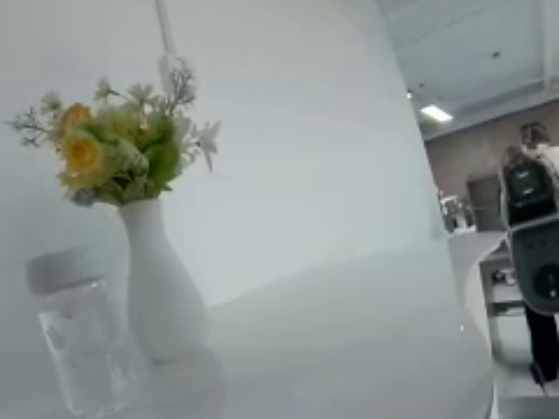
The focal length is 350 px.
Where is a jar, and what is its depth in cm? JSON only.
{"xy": [75, 343], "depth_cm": 26.3}
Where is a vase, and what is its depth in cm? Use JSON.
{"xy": [159, 303], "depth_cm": 42.1}
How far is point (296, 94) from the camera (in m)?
1.242
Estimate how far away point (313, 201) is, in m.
1.194
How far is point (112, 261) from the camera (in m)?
0.645
